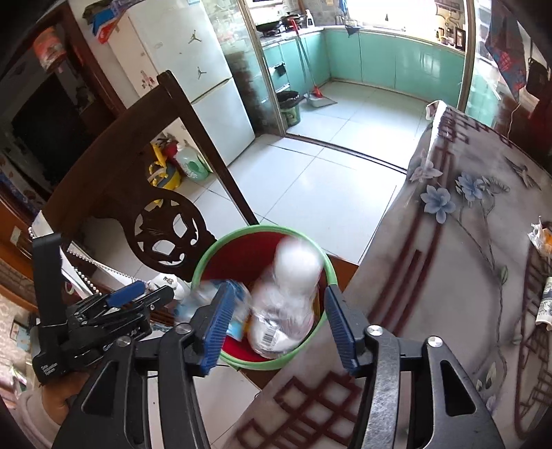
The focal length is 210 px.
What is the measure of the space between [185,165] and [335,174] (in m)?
1.093

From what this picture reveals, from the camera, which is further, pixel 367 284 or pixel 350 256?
pixel 350 256

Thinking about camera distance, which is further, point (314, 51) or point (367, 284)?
point (314, 51)

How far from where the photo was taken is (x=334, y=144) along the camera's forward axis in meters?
1.429

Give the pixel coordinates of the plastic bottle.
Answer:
(281, 311)

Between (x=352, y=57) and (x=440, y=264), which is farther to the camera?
(x=352, y=57)

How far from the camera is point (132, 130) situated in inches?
10.83

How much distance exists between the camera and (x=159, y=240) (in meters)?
0.420

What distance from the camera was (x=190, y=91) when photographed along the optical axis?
1026mm

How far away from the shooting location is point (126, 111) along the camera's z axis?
25.7cm

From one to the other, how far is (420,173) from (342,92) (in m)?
2.232

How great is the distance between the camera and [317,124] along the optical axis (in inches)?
63.81

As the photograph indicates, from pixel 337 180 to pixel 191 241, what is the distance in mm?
1033

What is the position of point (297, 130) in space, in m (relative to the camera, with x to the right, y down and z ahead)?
(0.177, -0.855, 1.623)

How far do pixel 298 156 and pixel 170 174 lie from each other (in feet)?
3.336

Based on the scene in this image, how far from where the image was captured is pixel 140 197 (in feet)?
1.088

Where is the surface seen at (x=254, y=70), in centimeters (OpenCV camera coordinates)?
(-16.3, -117.4, 121.0)

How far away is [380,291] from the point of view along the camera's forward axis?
0.204 meters
